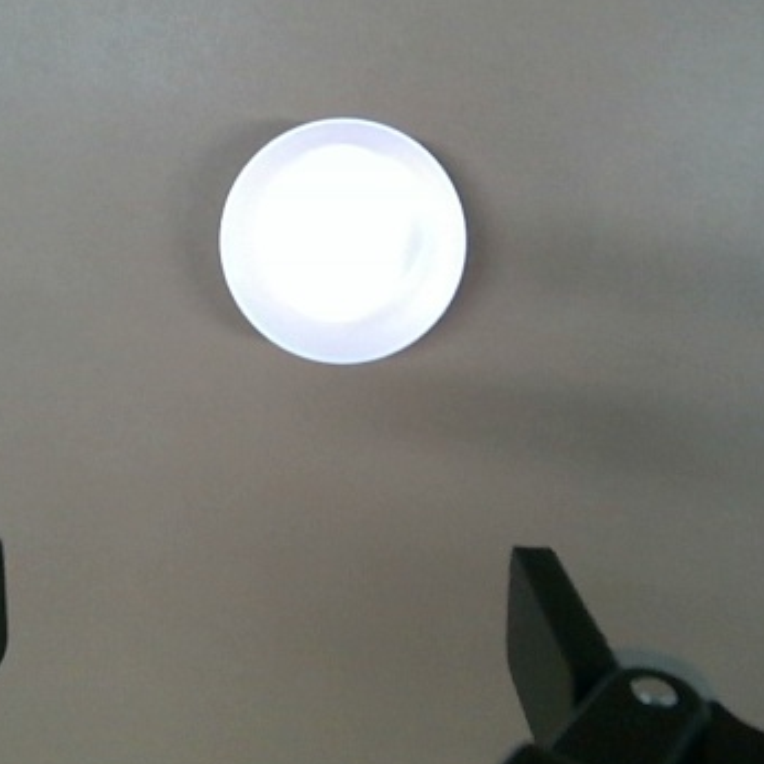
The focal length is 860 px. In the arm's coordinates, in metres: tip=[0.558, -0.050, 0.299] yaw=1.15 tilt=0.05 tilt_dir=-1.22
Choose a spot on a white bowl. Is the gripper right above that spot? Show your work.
White bowl: at (341, 217)
Spot straight below the gripper: (313, 323)
Error right in the image: about 0.016 m
Error up in the image: about 0.054 m
Image right, in the arm's axes = (cos(yaw), sin(yaw)) = (cos(1.15), sin(1.15)) = (0.408, 0.913)
Image up, in the arm's axes = (-sin(yaw), cos(yaw)) = (-0.913, 0.408)
Move = error right * image right + error up * image up = 0.016 * (0.408, 0.913) + 0.054 * (-0.913, 0.408) = (-0.043, 0.037) m
Target = tip + move = (0.558, -0.050) + (-0.043, 0.037) = (0.515, -0.013) m
Distance to move = sqrt((-0.043)^2 + 0.037^2) = 0.057 m
Lined up (within 0.02 m)? 0.057 >= 0.02, so no
